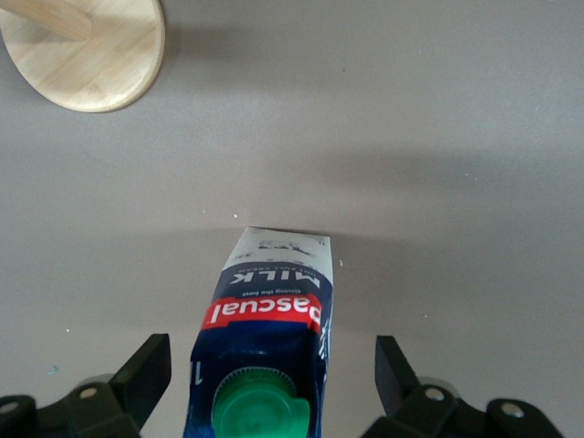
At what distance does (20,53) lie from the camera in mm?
277

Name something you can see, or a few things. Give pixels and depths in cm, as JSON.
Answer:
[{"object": "milk", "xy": [266, 338], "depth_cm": 13.7}]

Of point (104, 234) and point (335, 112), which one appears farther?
point (104, 234)

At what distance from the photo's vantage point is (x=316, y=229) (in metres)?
0.31

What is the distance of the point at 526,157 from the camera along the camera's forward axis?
0.962ft

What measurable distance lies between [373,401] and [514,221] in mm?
219

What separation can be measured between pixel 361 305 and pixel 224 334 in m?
0.21

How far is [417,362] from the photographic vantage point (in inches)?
13.49

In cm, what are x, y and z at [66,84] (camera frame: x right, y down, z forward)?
(-18.3, -11.1, 28.1)

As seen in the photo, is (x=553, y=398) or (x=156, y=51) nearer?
(x=156, y=51)

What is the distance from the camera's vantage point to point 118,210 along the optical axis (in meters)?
0.32

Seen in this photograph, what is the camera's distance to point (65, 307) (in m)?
0.34

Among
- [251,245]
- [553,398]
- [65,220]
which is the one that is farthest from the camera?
[553,398]

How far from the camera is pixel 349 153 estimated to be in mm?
297

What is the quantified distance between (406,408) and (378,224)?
223 millimetres

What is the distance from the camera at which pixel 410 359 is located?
1.122ft

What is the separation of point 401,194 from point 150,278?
0.793 feet

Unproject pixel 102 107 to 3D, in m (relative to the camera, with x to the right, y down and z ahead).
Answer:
(-0.156, -0.094, 0.285)
